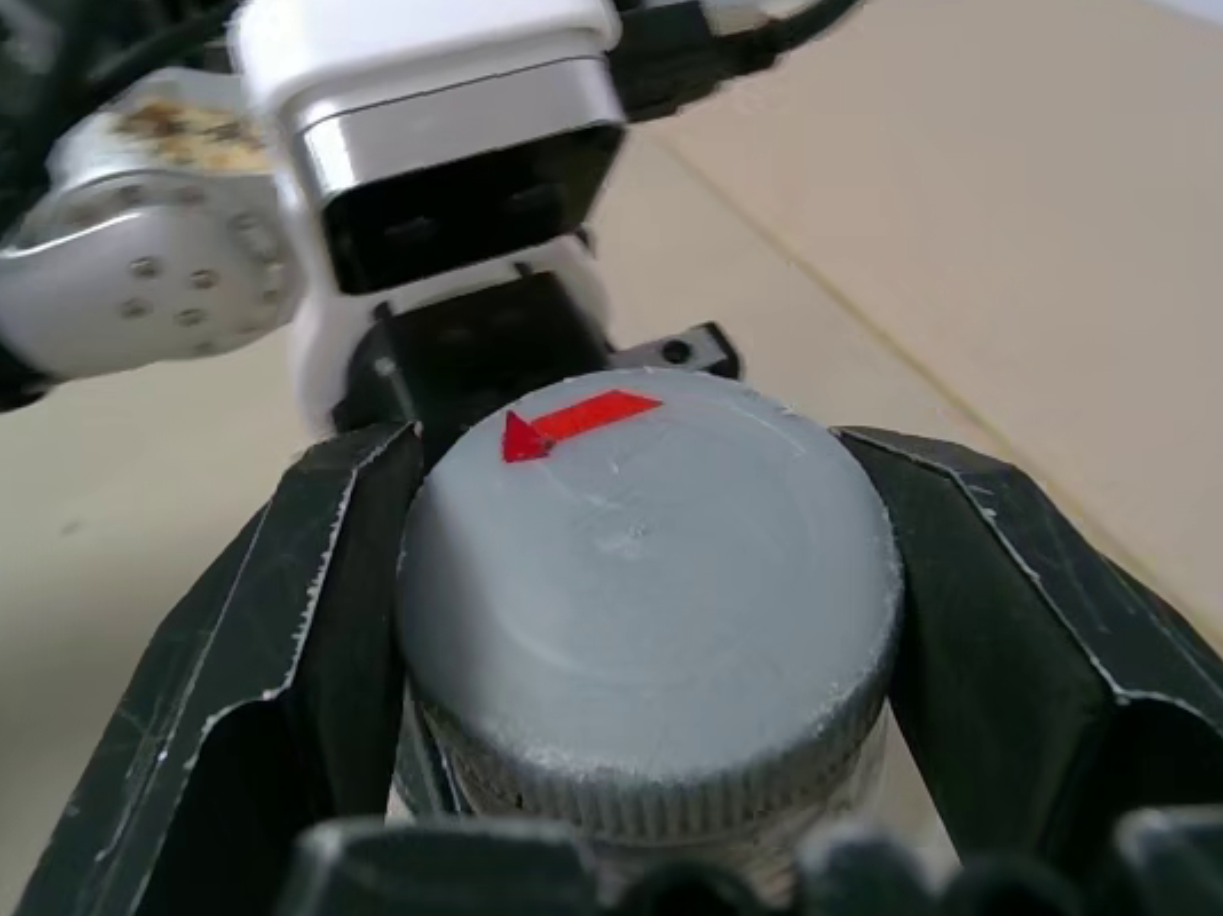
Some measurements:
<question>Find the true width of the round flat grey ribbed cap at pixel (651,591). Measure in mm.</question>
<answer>approximately 44 mm</answer>
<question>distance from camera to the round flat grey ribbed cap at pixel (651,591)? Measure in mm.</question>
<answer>approximately 80 mm</answer>
